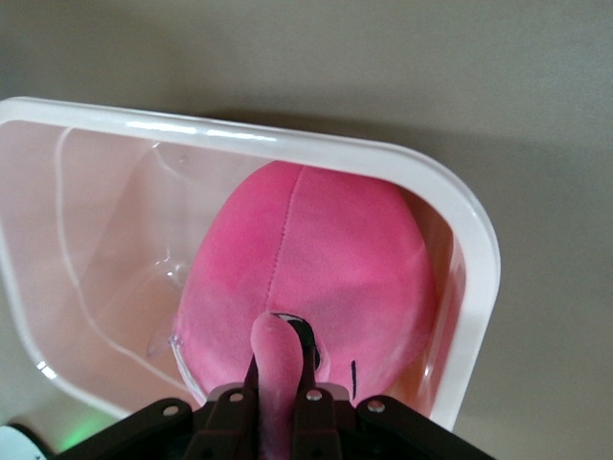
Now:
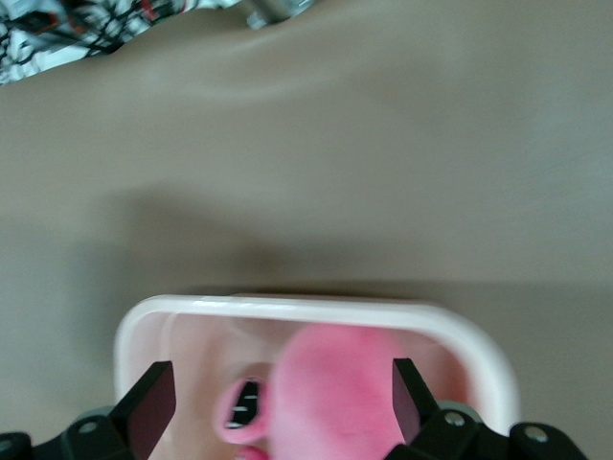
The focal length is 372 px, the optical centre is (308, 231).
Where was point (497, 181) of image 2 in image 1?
out of view
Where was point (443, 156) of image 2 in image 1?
out of view
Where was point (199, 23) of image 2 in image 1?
out of view
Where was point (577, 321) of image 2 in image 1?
[586, 201]
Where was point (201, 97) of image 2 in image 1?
out of view
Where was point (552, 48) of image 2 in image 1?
out of view
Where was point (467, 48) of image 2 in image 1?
out of view
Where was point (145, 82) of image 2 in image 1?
out of view
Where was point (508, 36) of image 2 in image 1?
out of view
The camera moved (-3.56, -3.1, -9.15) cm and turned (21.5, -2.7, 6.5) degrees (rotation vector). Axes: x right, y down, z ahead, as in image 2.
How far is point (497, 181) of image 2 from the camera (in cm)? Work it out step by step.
Same point in image 1: out of view, so can't triangulate
Depth by eye ~ 35.1 cm
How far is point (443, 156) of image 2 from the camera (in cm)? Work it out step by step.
Same point in image 1: out of view, so can't triangulate
Depth by eye ~ 36.8 cm
